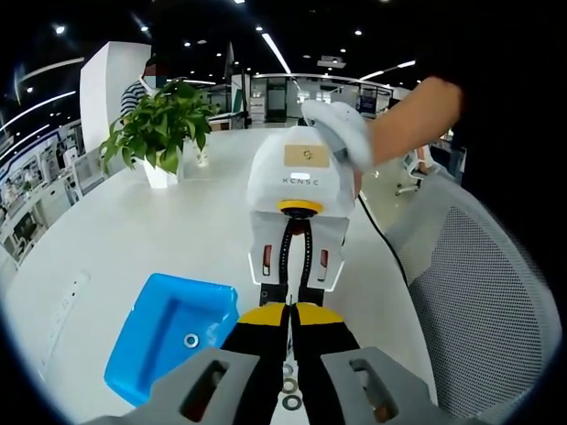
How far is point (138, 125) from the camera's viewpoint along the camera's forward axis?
0.380 m

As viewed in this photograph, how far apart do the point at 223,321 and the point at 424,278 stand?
31.3 centimetres

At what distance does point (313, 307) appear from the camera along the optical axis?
0.336ft

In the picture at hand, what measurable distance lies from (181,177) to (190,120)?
8.91 inches

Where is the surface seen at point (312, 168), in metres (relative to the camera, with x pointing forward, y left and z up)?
(0.101, -0.016, 0.024)

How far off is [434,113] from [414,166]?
7.066ft

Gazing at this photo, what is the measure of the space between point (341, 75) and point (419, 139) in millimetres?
6504

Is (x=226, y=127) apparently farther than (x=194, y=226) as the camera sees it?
Yes

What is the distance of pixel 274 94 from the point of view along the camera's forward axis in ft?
17.234

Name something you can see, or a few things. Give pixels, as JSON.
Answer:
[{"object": "mesh office chair", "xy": [486, 299]}]

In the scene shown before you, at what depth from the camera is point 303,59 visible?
419.4 cm

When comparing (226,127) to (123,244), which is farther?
(226,127)

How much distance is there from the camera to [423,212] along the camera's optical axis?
0.910 ft

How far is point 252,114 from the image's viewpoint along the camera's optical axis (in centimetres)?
556.5

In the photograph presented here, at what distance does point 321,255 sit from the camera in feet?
0.517

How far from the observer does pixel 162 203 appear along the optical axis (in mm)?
461

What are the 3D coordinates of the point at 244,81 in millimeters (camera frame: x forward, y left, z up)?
(1517, 384, 1258)

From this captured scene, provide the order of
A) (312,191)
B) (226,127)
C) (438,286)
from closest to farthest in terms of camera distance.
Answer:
(312,191) → (438,286) → (226,127)
